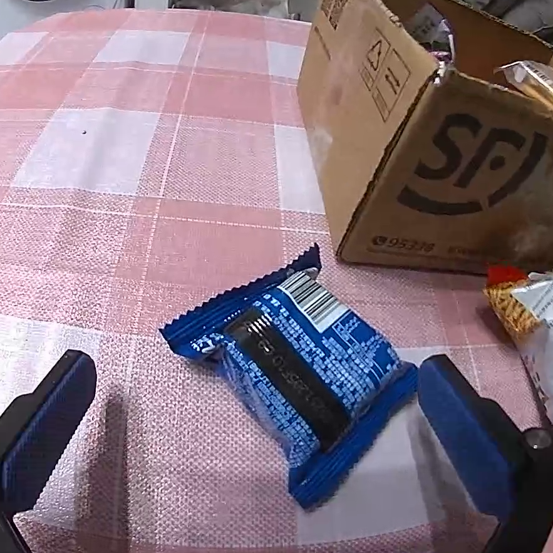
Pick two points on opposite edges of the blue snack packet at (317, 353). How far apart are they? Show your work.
Real size ≈ 5.0 cm
Endpoints: (247, 410), (361, 319)
Size in the image = sqrt((361 - 247)^2 + (410 - 319)^2) = 146 px
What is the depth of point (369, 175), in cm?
14.7
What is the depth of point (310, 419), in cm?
11.3
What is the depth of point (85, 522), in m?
0.091
